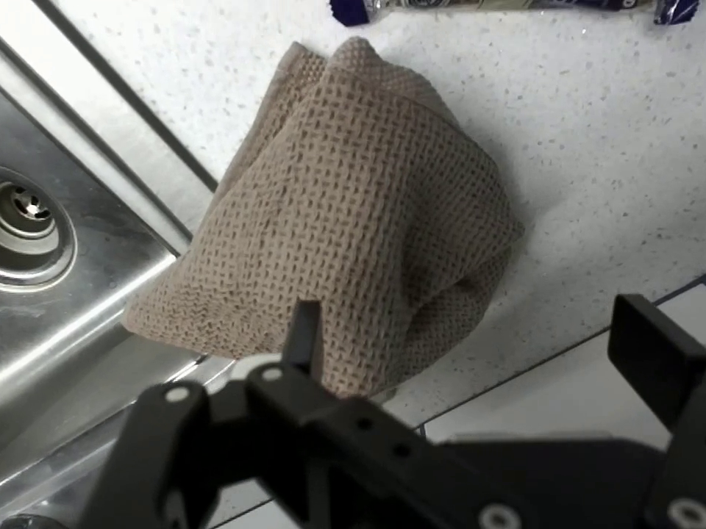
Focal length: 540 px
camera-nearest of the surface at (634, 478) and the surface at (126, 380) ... The surface at (634, 478).
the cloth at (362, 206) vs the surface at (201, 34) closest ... The cloth at (362, 206).
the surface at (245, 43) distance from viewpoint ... 24.6 centimeters.
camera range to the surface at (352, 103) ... 21.1 centimeters.
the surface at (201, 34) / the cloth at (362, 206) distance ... 11.4 centimeters.
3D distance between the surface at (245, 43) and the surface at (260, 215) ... 8.5 centimeters.
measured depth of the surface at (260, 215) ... 22.4 centimeters.
